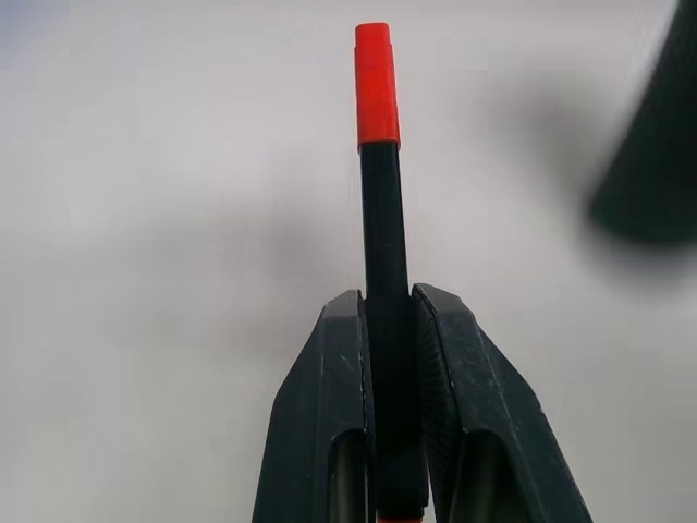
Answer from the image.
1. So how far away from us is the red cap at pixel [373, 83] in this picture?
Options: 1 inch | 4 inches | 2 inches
4 inches
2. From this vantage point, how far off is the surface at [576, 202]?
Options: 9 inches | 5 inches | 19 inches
9 inches
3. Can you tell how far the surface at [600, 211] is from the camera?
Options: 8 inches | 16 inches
8 inches
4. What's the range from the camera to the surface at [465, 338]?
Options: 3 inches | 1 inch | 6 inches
3 inches
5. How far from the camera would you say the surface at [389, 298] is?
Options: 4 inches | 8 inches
4 inches
